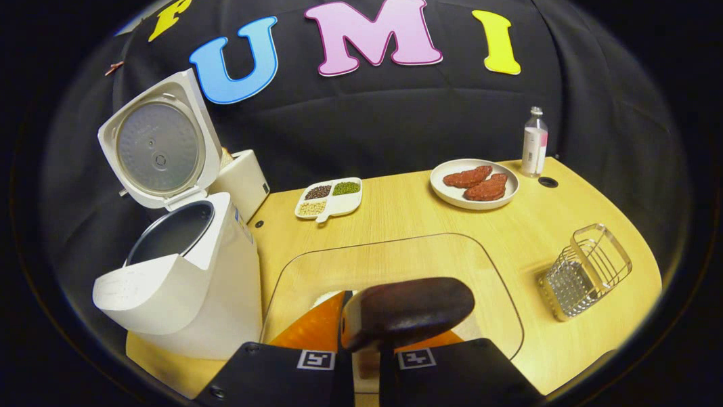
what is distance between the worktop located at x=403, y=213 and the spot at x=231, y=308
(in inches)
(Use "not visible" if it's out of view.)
Around 14.0 inches, point to point.
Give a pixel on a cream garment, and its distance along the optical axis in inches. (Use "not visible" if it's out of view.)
not visible
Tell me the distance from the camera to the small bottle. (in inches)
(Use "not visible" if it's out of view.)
I'd say 14.8 inches.
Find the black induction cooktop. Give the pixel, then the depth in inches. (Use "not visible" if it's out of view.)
not visible
